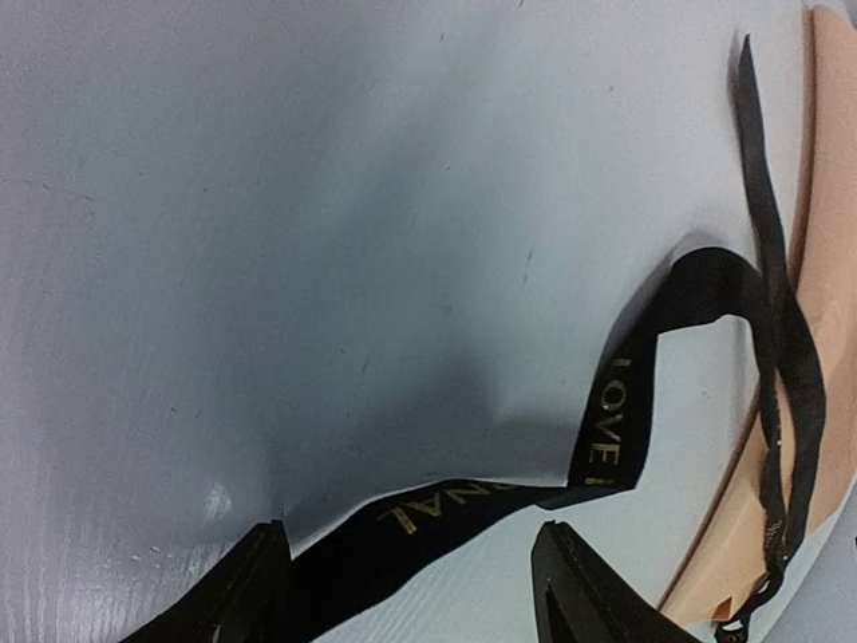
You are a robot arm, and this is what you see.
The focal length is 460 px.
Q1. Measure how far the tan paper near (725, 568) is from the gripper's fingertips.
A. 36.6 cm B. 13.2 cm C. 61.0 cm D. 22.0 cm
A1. D

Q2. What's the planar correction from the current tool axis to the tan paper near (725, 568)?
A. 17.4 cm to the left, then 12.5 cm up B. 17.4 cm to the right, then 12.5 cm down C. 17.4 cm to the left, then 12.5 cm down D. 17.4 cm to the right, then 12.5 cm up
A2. B

